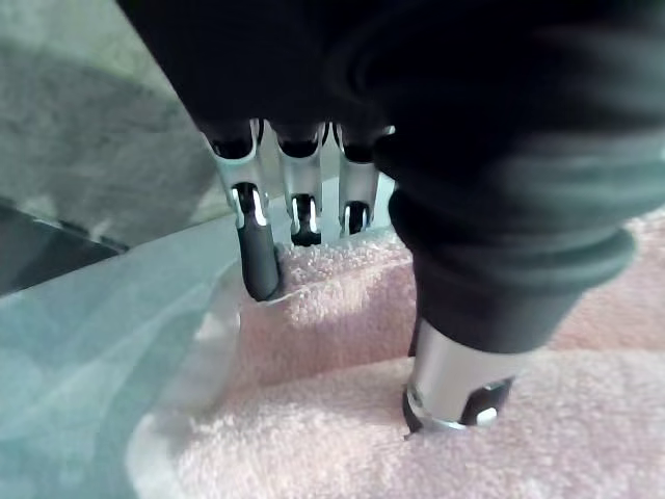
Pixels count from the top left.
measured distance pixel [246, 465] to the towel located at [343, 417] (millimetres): 32
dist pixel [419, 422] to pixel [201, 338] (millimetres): 94
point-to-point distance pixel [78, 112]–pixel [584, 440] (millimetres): 208
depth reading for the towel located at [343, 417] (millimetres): 102
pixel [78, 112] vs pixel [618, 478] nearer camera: pixel [618, 478]
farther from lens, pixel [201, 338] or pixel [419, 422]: pixel [201, 338]
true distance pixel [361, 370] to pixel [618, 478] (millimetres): 74
